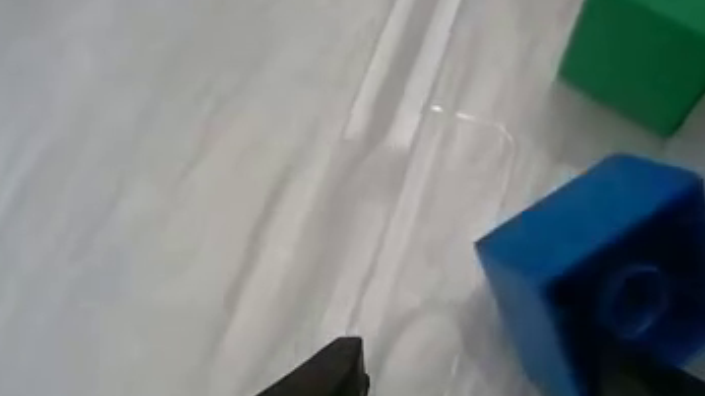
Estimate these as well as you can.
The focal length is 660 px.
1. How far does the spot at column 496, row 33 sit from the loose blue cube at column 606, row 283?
8.1 centimeters or so.
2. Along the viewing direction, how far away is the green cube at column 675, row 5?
12.1 centimeters or so.
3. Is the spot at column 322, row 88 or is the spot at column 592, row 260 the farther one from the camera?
The spot at column 322, row 88, by depth.
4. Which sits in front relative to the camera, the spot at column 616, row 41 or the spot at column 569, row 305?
The closer one is the spot at column 569, row 305.
